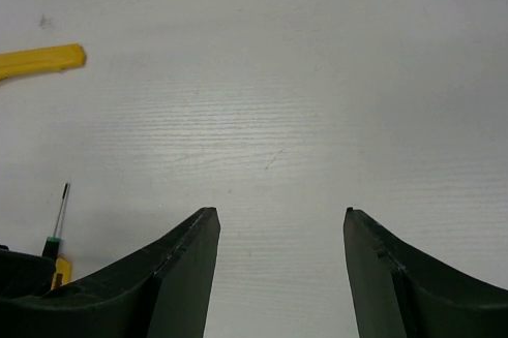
Which way should the end effector shift to line up with the yellow utility knife at (x=22, y=65), left or right? Reply in plain English.
Answer: I'm going with left.
What is the depth gap between the gripper fingertips and the yellow utility knife at (x=22, y=65), along the approach direction only? Give it in millimetres. Reply in plain English.
Answer: I'd say 236 millimetres.
